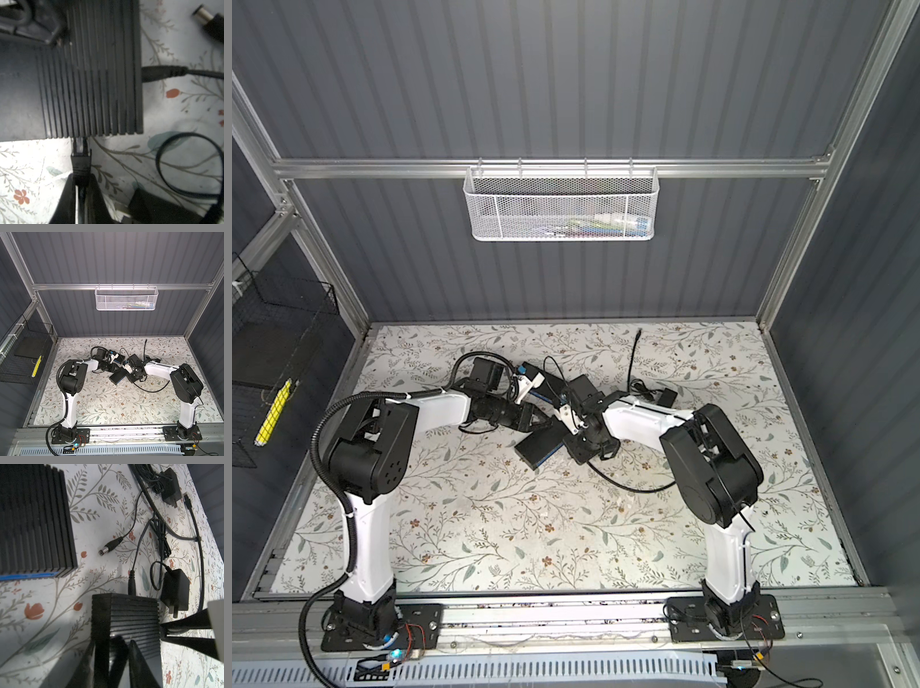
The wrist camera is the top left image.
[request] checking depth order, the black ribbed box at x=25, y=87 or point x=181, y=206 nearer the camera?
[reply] The black ribbed box at x=25, y=87.
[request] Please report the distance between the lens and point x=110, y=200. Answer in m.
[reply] 0.102 m.
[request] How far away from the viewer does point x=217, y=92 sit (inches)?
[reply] 3.9 in.
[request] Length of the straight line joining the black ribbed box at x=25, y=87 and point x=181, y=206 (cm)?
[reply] 13.2 cm.
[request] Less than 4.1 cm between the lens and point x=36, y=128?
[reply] No.
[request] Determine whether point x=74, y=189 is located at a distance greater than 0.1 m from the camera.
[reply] No.
